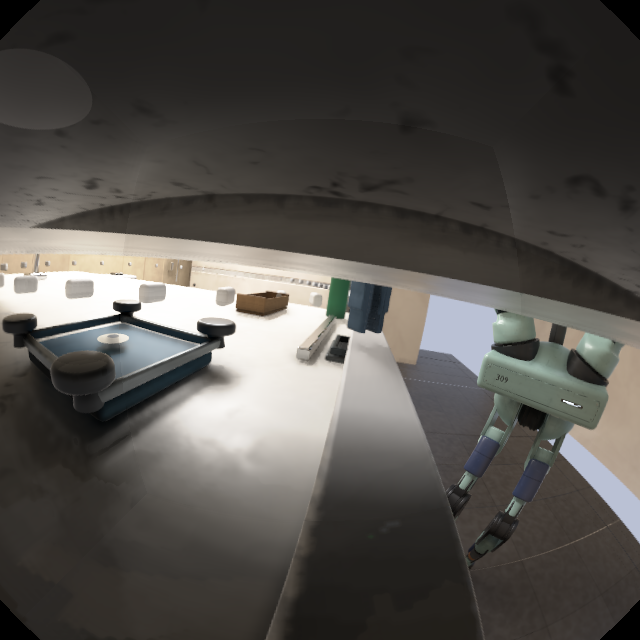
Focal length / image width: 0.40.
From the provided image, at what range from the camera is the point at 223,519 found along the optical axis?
0.254 ft

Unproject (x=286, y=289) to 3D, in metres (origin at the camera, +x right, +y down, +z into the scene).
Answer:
(-0.406, -0.369, 3.069)

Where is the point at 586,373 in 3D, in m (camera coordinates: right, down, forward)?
(0.641, 0.129, 0.365)

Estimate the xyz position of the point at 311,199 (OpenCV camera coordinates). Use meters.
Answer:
(-0.007, -0.092, 0.181)

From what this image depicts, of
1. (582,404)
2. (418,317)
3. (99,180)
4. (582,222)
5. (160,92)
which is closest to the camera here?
(160,92)

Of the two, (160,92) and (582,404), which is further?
(582,404)

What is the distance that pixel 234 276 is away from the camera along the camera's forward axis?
315.6 centimetres

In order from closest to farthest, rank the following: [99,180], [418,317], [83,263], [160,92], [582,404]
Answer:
[160,92]
[99,180]
[582,404]
[83,263]
[418,317]

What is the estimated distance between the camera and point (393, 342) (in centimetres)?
351.0

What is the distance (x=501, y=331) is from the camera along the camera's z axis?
22.82 inches

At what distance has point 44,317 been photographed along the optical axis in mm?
235

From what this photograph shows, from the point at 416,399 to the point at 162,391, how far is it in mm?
2509

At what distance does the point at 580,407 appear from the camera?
1.136ft

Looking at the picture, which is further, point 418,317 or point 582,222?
point 418,317

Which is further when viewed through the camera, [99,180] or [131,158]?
[99,180]

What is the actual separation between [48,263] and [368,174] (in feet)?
8.676

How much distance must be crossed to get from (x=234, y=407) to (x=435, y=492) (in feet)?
0.462

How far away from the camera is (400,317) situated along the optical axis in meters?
3.447

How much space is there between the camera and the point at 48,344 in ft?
0.450

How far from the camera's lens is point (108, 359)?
0.341ft

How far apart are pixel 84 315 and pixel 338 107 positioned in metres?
0.463

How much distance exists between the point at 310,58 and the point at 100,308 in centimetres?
52.3

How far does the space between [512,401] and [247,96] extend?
31.97 inches
